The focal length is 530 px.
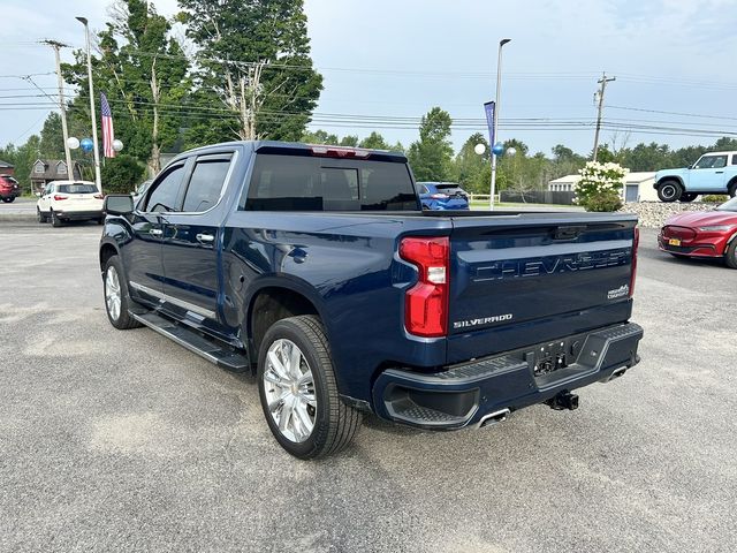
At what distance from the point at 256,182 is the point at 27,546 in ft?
8.14

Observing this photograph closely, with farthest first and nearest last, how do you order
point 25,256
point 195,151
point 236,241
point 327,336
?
point 25,256 > point 195,151 > point 236,241 > point 327,336

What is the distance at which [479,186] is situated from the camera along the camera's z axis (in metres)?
75.6

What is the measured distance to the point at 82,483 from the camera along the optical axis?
2.88 m

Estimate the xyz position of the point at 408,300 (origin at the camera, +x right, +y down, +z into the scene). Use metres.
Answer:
(0.18, 0.11, 2.43)

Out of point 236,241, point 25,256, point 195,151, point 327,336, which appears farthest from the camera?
point 25,256

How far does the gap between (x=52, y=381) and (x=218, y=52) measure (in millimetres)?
44654

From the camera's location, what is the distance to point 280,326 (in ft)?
10.3

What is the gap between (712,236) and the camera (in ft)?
35.1

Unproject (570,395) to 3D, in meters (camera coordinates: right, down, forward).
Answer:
(1.17, 0.69, 3.08)

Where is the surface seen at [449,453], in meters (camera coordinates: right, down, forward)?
(0.50, 1.09, 3.28)

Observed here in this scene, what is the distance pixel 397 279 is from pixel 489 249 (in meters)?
0.47

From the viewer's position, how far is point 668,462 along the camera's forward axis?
10.5ft

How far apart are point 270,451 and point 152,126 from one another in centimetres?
4707

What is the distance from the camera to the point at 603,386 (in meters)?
4.46

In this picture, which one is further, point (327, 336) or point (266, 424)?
point (266, 424)

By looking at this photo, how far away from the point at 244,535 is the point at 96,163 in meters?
29.9

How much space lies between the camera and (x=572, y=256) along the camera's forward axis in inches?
116

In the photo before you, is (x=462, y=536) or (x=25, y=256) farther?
(x=25, y=256)

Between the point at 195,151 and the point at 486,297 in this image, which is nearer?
the point at 486,297

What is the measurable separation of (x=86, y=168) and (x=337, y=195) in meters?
55.3

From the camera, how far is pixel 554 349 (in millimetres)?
2961

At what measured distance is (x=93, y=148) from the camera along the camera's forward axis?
2961 cm
